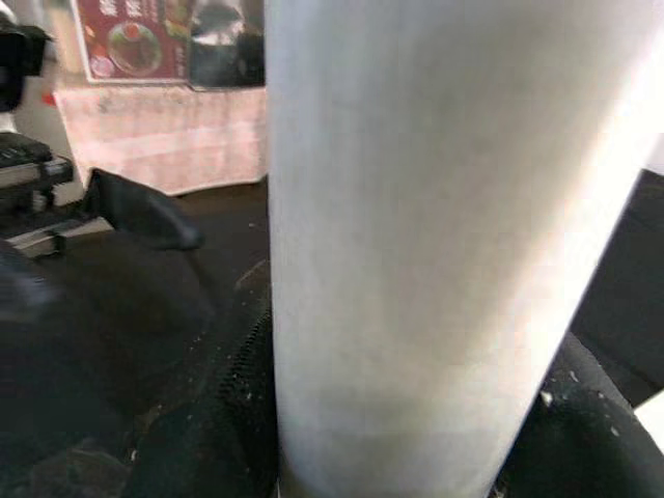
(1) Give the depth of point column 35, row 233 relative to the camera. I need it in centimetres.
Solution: 20
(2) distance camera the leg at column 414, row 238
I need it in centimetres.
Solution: 5
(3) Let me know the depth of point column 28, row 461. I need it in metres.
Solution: 0.21
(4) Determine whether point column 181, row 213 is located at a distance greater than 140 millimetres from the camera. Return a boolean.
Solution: true
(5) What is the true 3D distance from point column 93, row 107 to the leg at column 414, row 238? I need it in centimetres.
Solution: 73
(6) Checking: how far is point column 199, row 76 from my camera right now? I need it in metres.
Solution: 0.70
